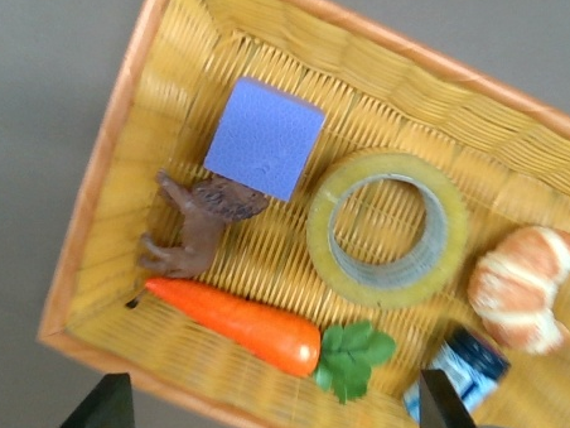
Is the target, the tape at (x=389, y=227), left or right of where the fingers are?
Answer: Right.
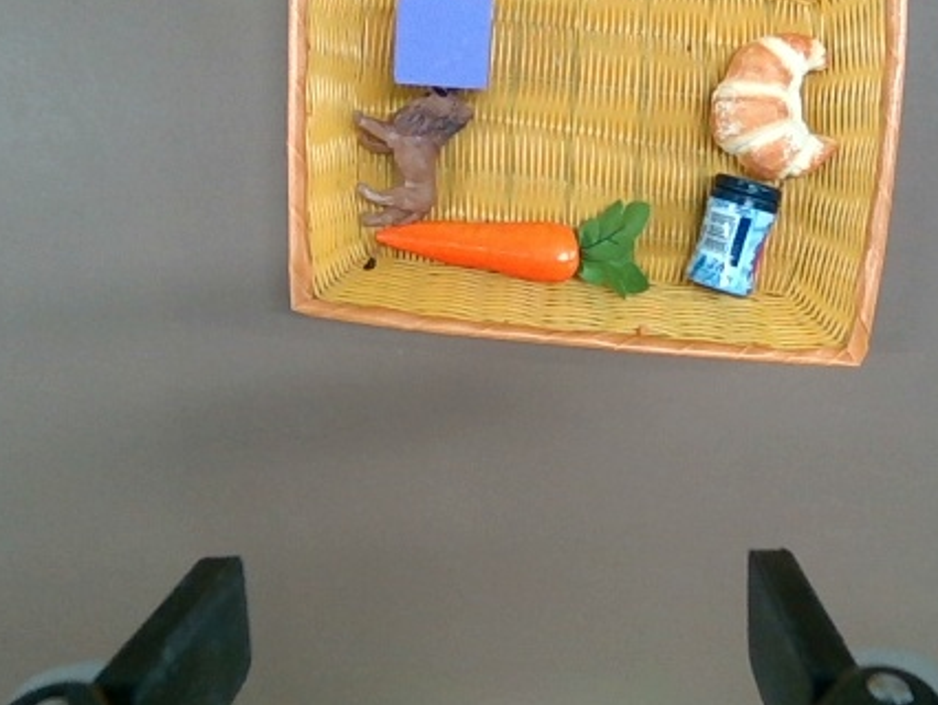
Is the target, the yellow tray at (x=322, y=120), left or right of where the fingers are?
Answer: Left.
